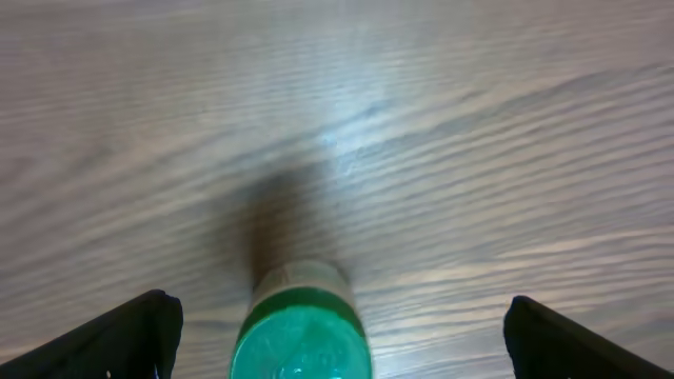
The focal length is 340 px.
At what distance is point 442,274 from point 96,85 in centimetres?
26.4

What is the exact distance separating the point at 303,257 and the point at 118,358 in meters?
0.163

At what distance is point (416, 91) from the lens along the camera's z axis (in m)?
0.234

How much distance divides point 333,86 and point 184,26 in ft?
0.338

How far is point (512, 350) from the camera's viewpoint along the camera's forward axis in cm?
9.3

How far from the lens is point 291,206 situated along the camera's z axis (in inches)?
9.12

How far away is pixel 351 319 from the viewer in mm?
160

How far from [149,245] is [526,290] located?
267mm

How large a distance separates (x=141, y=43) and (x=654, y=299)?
16.16 inches

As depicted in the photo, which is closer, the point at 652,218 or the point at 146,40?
the point at 146,40

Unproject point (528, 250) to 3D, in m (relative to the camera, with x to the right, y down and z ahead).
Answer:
(0.138, 0.043, 0.247)

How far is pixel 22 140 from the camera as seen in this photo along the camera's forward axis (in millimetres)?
215

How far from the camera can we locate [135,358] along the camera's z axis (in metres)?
0.080

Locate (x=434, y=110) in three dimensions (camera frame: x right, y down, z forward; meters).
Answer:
(0.066, -0.056, 0.236)

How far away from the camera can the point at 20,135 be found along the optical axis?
0.706 feet

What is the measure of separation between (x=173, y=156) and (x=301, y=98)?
9.3cm

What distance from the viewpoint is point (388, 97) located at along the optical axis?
23.2 cm

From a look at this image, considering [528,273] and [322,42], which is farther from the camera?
[528,273]

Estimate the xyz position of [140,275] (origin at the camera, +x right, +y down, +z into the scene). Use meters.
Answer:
(-0.132, 0.056, 0.226)

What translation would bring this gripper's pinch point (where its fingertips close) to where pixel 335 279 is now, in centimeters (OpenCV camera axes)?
(-0.1, 2.2, 12.0)

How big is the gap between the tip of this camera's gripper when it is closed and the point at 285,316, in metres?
0.064

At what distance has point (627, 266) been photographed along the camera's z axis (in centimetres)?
25.5

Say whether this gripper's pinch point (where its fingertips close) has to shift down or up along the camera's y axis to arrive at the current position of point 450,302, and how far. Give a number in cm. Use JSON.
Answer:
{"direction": "down", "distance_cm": 4.7}

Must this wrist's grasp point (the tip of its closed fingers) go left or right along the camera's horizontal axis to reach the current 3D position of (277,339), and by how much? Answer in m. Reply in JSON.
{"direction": "left", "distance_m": 0.026}
